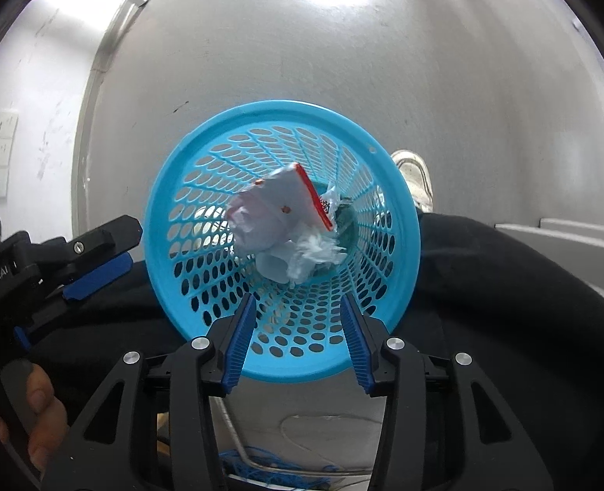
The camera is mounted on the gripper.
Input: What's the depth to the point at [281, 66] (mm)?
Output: 401mm.
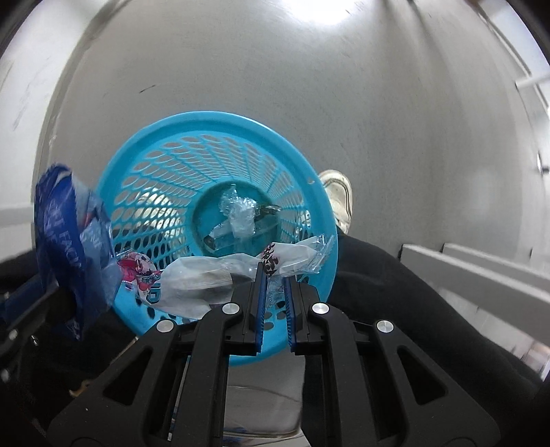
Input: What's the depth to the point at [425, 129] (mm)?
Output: 414mm.
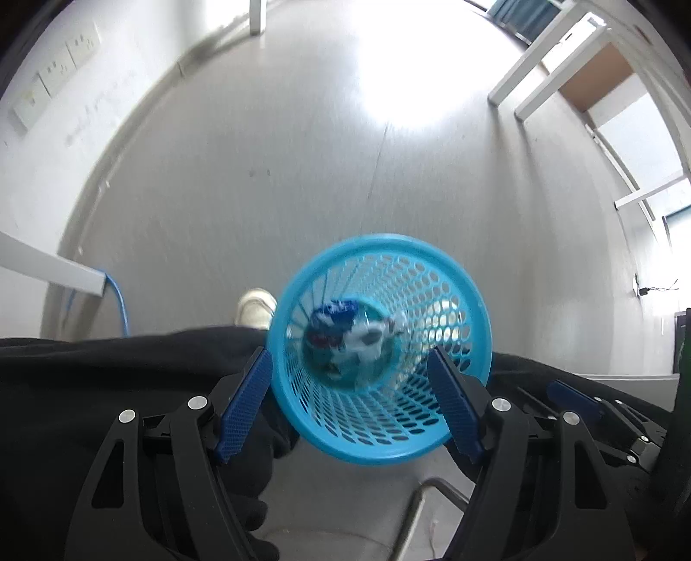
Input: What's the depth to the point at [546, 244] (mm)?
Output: 703mm.
